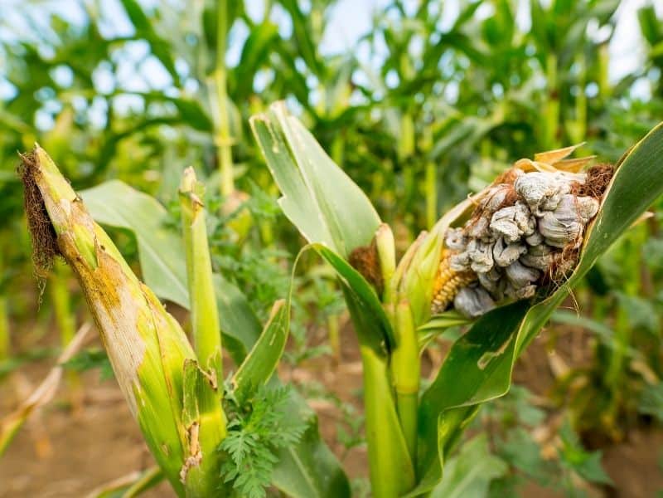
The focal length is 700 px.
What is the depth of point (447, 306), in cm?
41.2
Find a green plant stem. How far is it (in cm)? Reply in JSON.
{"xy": [200, 277], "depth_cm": 38.9}
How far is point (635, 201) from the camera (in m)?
0.359
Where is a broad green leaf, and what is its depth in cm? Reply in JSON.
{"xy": [323, 212], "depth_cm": 45.3}
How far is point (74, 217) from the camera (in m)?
0.352
